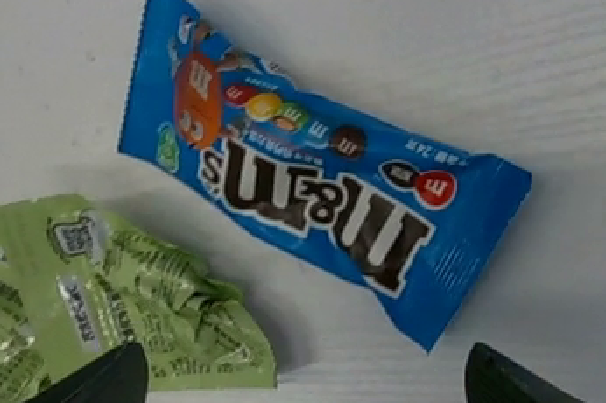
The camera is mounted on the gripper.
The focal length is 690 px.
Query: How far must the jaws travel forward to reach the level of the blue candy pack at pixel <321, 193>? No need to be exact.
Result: 7 cm
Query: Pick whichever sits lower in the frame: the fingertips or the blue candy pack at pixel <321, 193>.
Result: the fingertips
